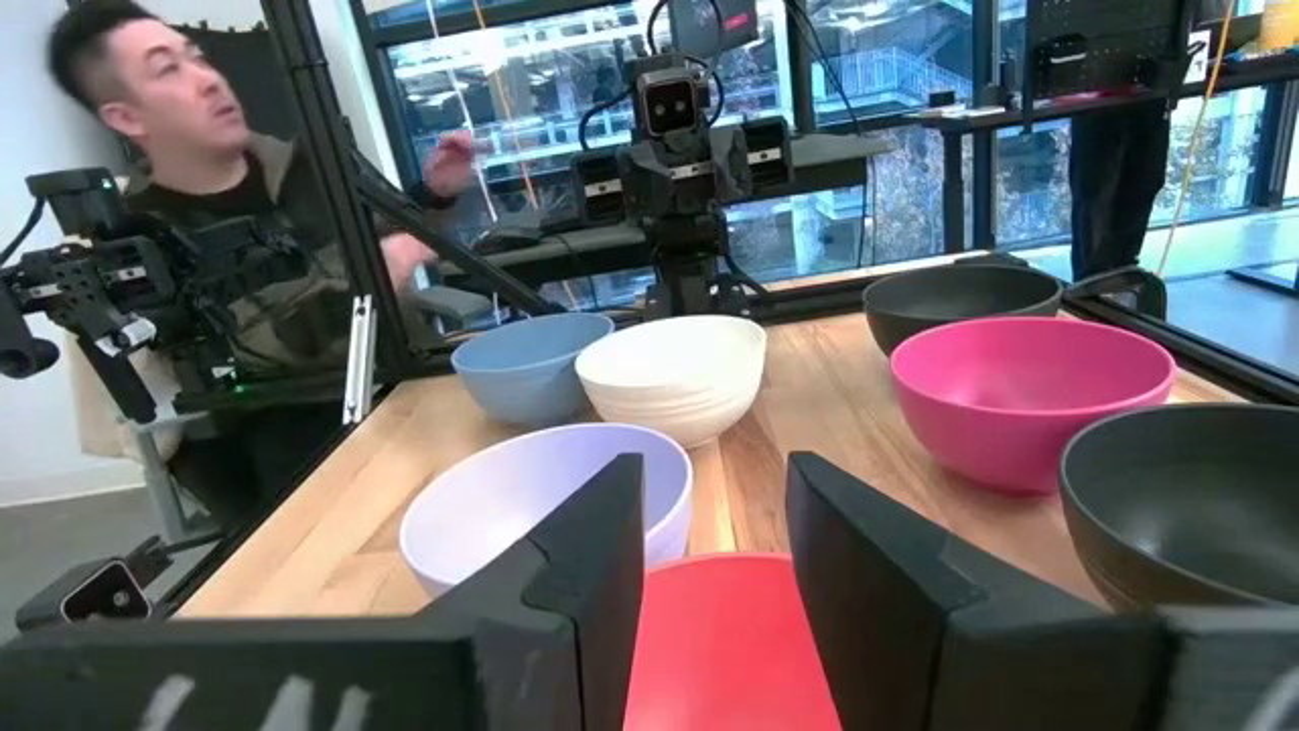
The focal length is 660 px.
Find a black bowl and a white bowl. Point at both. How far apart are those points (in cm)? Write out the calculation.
Black bowl: pixel (981, 295), depth ≈ 58.8 cm
White bowl: pixel (670, 354), depth ≈ 57.6 cm
Difference in the image plane ≈ 28.4 cm
Depth difference = 58.8 - 57.6 = 1.2 cm
Straight-line distance = √(difference in the image plane² + depth difference²) = √(28.4² + 1.2²) = 28.4 cm
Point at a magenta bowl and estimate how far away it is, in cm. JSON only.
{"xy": [1007, 382], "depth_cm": 47.1}
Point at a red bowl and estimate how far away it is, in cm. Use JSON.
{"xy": [727, 673], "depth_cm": 26.3}
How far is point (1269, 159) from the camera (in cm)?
339.0
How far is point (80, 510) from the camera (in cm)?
240.7
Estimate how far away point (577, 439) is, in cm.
39.6
